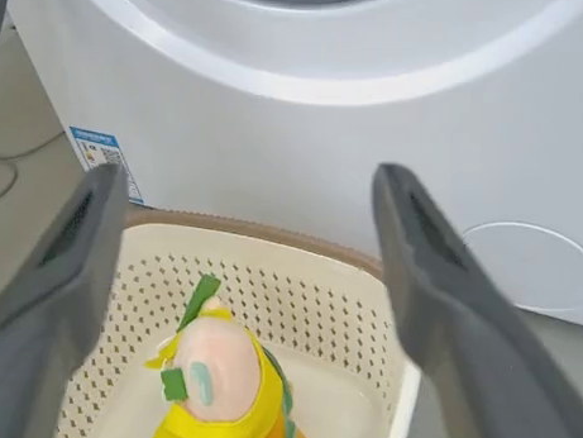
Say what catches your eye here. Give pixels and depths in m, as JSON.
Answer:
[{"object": "basket", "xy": [316, 255], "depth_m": 0.513}, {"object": "toy", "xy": [220, 406], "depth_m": 0.438}]

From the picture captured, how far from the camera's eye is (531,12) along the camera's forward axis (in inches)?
15.35

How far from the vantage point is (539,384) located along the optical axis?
0.076 m

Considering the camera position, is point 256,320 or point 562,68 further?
point 256,320

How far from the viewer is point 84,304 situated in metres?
0.086

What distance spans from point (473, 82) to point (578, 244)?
0.164m

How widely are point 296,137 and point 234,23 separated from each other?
0.110 metres

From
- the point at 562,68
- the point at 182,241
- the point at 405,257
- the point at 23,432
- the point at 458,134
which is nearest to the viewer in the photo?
the point at 23,432

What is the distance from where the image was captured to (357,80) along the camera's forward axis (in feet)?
1.581

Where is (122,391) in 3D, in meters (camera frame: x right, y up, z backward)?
(-0.160, -0.161, -0.598)

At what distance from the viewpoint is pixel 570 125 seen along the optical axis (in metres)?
0.423

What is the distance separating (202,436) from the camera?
445 mm

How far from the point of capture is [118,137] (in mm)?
651

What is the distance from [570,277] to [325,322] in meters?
0.202

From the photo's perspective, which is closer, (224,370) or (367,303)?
(224,370)

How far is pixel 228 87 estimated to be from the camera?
0.525 m

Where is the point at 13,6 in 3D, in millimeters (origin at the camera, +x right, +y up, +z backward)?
(-271, 206, -569)

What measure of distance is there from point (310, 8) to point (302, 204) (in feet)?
0.668
